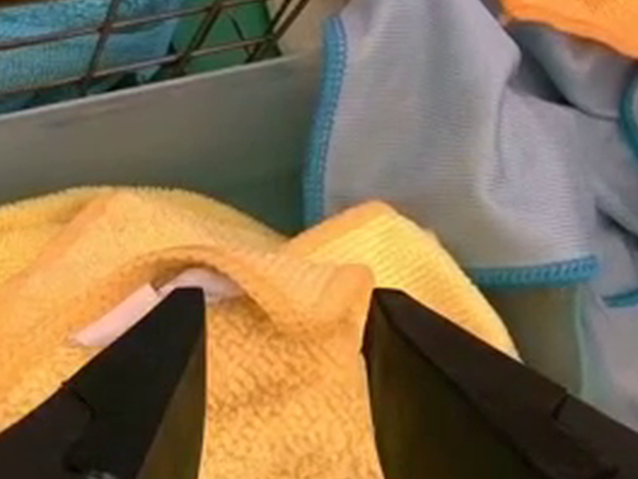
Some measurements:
Camera-to-spot at pixel (x=610, y=35) range (cm)?
=> 30.0
i need the depth for the spot at pixel (x=624, y=90)
(in cm)
=> 31.9
Along the viewing direction, how far away is the spot at pixel (x=528, y=243) (cm)?
=> 22.3
Depth reading at the spot at pixel (x=281, y=165) (cm)?
=> 27.4
Distance from camera: which is greater, the spot at pixel (x=530, y=141) or the spot at pixel (x=559, y=477)?
=> spot at pixel (x=530, y=141)
What distance separates the spot at pixel (x=595, y=460) from the camera (cm)?
=> 6.6
